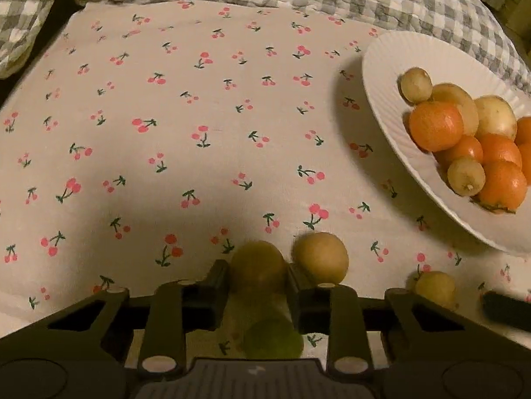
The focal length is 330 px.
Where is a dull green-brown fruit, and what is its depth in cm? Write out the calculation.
Pixel: (320, 251)
Endpoints: (292, 257), (348, 257)
Size in pixels = 348 - 292 = 56 px
True size ~ 2.9 cm
Distance from the camera = focal length * true size / size in pixels = 330 * 2.9 / 56 = 17.1 cm
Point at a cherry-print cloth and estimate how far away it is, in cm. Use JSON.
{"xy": [167, 135], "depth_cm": 20.8}
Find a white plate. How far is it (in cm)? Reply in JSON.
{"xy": [526, 232], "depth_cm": 17.1}
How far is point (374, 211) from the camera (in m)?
0.20
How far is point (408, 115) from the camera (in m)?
0.22
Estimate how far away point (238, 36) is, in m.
0.26
